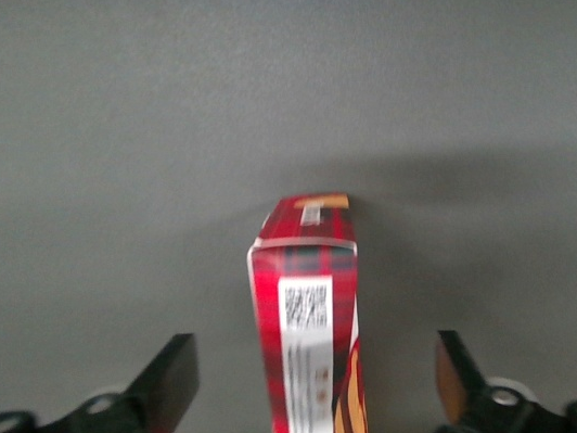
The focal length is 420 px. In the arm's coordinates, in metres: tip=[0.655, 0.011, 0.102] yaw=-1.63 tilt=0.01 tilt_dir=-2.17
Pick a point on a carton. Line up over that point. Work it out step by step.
Carton: pixel (309, 316)
Spot straight below the gripper: (313, 335)
Gap right in the image ≈ 0.000 m
Gap up in the image ≈ 0.013 m
Image right, in the arm's axes = (cos(yaw), sin(yaw)) = (cos(-1.63), sin(-1.63)) = (-0.059, -0.998)
Image up, in the arm's axes = (-sin(yaw), cos(yaw)) = (0.998, -0.059)
Move = gap right × image right + gap up × image up = 0.000 × (-0.059, -0.998) + 0.013 × (0.998, -0.059) = (0.013, -0.001) m
New position = tip + move = (0.655, 0.011) + (0.013, -0.001) = (0.668, 0.010) m
Length of the move = √(0.013² + (-0.001)²) = 0.013 m
Lined up already (within 0.02 m)? 0.013 < 0.02, so yes
